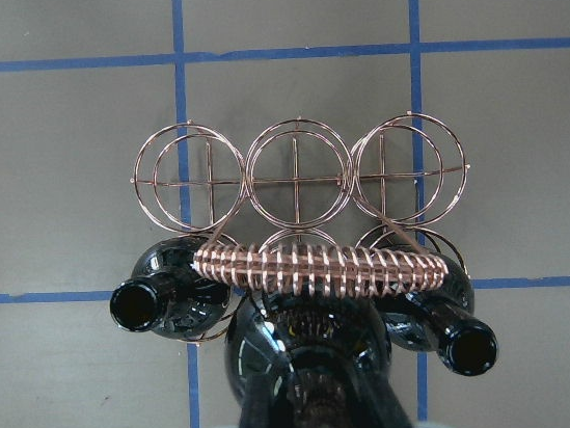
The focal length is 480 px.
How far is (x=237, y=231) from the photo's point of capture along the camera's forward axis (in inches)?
19.31

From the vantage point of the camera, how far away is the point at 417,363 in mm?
493

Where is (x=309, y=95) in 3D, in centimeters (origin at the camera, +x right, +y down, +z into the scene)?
(2.5, -11.9, 48.3)

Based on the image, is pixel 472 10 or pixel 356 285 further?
pixel 472 10

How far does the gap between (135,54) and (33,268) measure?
0.244 m

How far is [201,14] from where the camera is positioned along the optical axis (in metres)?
0.482

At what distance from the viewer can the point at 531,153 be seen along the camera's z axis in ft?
1.581

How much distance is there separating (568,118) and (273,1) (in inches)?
12.46

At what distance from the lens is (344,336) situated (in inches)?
7.13

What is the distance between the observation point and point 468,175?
484mm

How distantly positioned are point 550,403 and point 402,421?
46.9 cm

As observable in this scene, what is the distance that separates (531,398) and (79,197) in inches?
20.07

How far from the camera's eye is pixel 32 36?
48.5cm

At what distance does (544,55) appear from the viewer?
0.477 metres

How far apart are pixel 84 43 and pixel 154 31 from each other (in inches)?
2.81

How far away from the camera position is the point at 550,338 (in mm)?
489

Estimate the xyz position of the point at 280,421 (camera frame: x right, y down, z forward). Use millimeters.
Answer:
(-1, 55, 126)

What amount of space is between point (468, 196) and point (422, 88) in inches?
4.65

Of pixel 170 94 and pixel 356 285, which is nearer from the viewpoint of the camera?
pixel 356 285

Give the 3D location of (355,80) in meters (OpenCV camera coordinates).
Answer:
(0.070, -0.133, 0.482)
